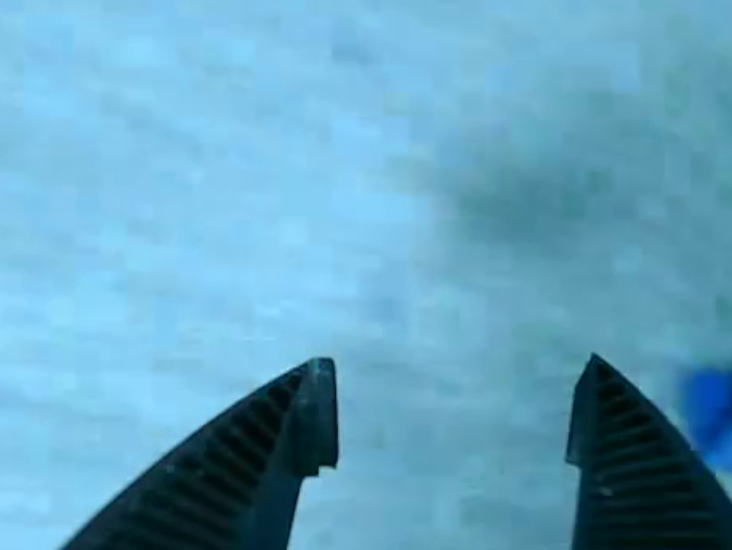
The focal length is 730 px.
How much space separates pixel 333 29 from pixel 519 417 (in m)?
0.103

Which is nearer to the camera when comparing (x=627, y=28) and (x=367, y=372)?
(x=627, y=28)

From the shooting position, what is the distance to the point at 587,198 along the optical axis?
14.6 centimetres

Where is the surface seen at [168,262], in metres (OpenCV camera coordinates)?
(-0.043, -0.003, 0.158)

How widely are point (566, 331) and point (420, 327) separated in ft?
0.107

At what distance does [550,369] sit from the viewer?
171 mm

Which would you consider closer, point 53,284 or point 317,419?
point 317,419

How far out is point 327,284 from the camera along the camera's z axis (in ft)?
0.523

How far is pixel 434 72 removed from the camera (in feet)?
0.438

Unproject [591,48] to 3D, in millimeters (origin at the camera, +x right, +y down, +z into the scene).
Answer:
(41, -41, 131)

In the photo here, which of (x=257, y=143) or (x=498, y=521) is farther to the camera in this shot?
(x=498, y=521)

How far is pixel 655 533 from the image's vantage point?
8.6 cm

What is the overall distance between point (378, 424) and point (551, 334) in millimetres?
49

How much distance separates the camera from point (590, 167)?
0.142 metres

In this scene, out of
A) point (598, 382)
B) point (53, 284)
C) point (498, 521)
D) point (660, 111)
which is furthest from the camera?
point (498, 521)

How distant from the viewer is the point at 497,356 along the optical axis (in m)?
0.169

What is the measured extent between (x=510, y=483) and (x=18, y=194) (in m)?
0.137

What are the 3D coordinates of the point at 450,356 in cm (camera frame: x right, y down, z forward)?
(2.0, 1.9, 17.0)

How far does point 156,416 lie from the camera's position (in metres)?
0.183

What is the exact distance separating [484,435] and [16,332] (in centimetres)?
11.5

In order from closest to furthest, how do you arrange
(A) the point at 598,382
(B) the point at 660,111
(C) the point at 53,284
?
(A) the point at 598,382 → (B) the point at 660,111 → (C) the point at 53,284

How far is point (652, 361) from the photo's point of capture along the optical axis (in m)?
0.168
